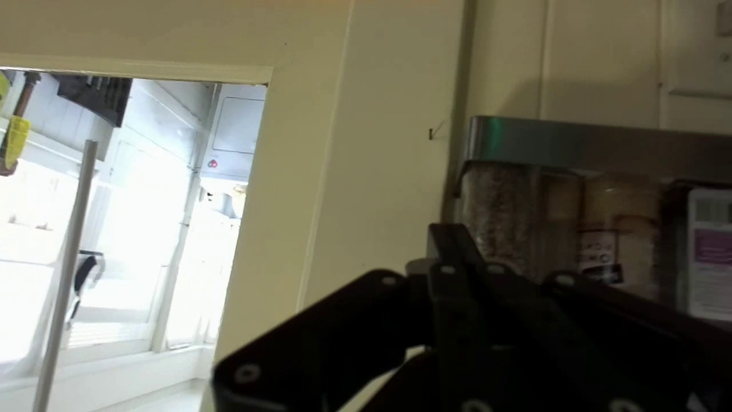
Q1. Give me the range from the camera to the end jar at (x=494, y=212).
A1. About 0.235 metres.

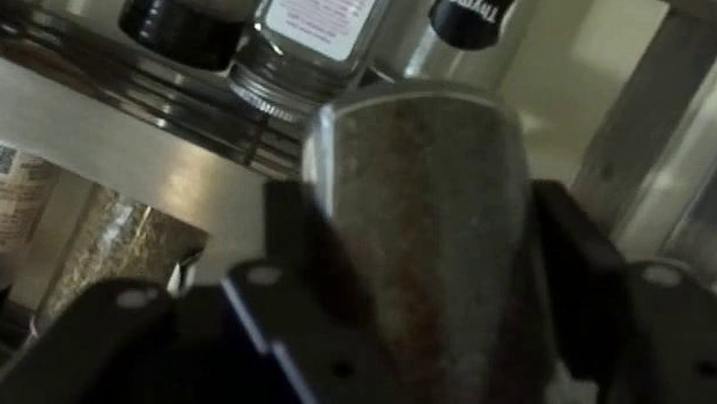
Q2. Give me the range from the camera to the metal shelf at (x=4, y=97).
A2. About 0.245 metres.

